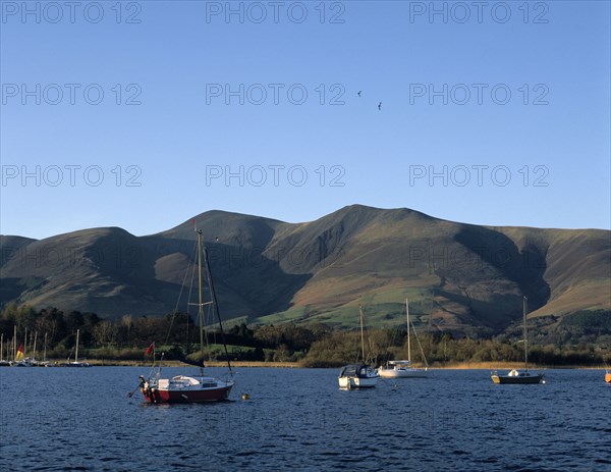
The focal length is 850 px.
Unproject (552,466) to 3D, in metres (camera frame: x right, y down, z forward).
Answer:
(17.66, 16.46, 61.12)

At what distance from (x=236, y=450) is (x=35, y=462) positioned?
15.8m

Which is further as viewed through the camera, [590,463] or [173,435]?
[173,435]

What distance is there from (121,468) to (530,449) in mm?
33107

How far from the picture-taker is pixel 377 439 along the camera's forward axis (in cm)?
7538

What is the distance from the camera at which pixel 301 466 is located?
197 ft

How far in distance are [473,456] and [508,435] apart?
50.0 ft

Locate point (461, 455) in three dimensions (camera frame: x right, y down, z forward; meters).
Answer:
(12.13, 16.99, 66.31)

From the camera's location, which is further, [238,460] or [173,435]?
[173,435]

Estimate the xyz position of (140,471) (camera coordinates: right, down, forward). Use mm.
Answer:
(-11250, 15992, 58094)

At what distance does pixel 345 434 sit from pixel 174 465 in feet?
72.7

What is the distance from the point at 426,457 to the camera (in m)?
65.1

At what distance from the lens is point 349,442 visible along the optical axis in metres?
72.9

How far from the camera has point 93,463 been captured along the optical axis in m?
61.4

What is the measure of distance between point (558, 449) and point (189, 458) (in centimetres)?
3014

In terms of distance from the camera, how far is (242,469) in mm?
59156

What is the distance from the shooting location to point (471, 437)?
3044 inches

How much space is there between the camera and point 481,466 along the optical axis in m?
60.7

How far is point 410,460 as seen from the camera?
208 ft

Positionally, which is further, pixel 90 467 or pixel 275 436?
pixel 275 436

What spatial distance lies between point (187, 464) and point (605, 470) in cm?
2939
